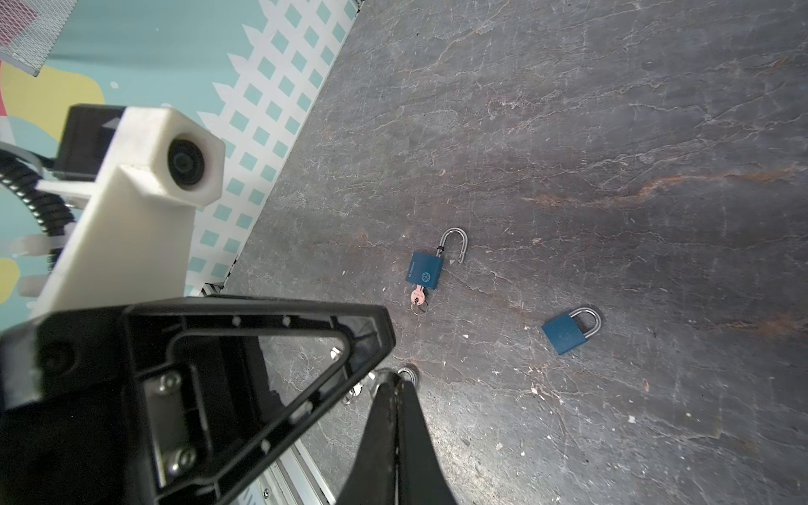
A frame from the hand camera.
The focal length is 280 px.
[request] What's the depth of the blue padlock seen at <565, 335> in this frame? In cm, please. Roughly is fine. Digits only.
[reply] 23
